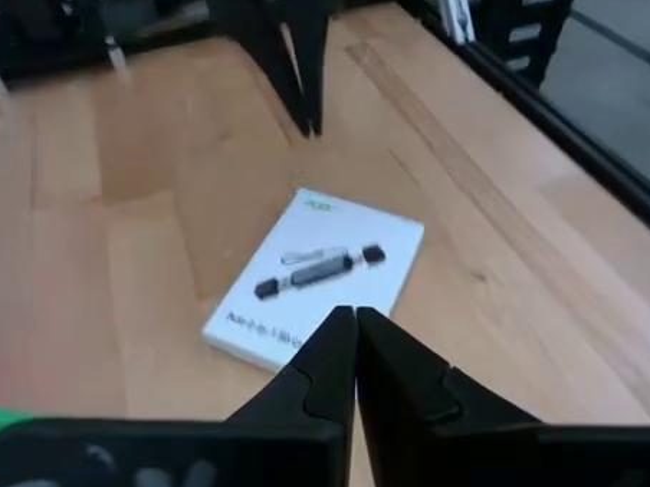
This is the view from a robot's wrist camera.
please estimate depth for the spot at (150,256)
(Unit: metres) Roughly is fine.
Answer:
around 0.29 m
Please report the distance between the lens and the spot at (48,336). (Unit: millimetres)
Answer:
around 253 mm
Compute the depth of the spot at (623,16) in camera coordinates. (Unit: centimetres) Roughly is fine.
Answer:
around 222 cm
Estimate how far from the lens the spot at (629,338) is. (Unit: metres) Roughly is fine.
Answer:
around 0.25 m
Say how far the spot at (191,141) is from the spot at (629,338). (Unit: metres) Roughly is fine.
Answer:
around 0.32 m
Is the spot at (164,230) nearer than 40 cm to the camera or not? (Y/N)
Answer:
Y
